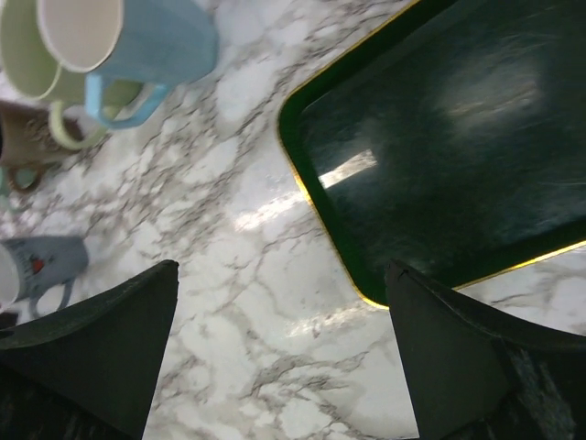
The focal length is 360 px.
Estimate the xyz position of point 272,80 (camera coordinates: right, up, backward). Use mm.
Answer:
(-19, 119, -301)

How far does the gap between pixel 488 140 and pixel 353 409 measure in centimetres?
25.0

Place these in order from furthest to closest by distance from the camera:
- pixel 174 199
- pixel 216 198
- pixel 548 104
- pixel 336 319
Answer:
pixel 174 199 → pixel 216 198 → pixel 336 319 → pixel 548 104

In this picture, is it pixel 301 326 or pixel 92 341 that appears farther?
pixel 301 326

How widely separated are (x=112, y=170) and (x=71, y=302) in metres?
0.201

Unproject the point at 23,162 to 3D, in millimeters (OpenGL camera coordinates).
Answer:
(-274, 60, -357)

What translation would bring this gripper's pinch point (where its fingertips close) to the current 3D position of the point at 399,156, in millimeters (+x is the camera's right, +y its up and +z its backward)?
(83, 68, -117)

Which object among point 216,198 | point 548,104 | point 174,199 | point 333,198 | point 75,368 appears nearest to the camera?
point 75,368

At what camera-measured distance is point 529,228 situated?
0.238m

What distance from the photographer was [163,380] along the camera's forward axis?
422 mm

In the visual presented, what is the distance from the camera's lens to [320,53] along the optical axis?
0.920 feet

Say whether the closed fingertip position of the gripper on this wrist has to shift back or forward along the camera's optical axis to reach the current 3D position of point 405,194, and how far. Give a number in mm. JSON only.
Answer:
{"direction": "forward", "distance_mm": 120}

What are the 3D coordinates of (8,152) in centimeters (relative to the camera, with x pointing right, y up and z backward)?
(-27.1, 6.6, -33.6)

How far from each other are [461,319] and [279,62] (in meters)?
0.267

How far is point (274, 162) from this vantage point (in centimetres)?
31.3

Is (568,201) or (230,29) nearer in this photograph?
(568,201)

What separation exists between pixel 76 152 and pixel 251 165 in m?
0.234

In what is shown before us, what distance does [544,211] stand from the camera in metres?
0.233

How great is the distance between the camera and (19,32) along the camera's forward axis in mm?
313

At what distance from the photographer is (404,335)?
4.85 inches

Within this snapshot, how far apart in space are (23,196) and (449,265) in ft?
1.736

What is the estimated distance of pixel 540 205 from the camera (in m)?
0.234

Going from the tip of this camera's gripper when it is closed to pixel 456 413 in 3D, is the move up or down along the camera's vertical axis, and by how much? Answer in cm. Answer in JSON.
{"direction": "down", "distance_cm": 2.6}

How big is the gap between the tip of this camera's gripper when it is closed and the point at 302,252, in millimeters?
168

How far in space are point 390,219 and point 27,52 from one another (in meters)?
0.353

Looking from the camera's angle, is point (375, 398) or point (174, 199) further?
point (174, 199)

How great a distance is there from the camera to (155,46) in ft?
0.814
